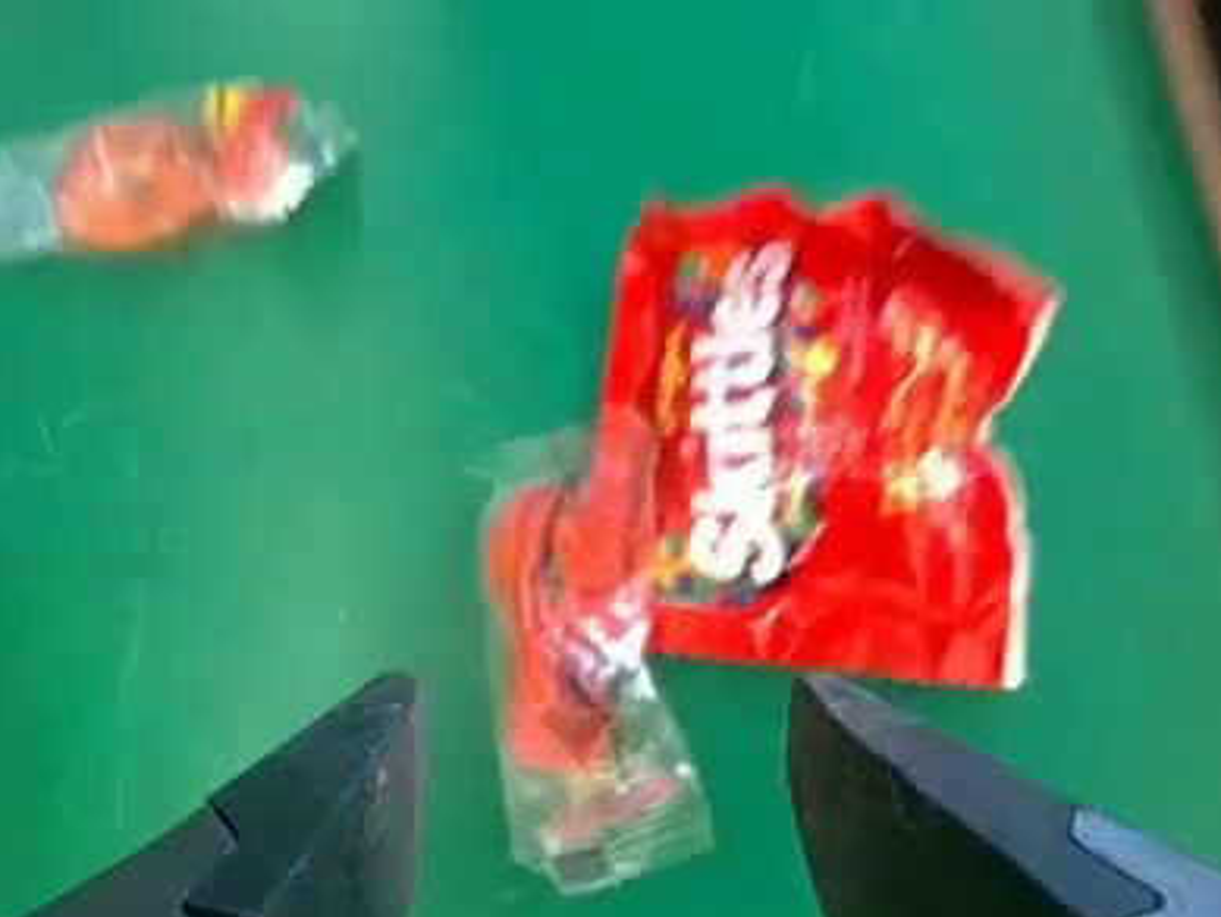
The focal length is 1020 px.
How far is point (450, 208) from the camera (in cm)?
18.8
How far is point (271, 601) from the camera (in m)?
0.178
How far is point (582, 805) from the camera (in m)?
0.159
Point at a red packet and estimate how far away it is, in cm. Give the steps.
Pixel: (823, 331)
Endpoints: (605, 415), (993, 448)
Size in the image = √((993 - 605)² + (448 - 415)²) = 389 px
True size ≈ 6.3 cm
Distance from the camera = focal length · true size / size in the image = 1020 · 6.3 / 389 = 16.5 cm
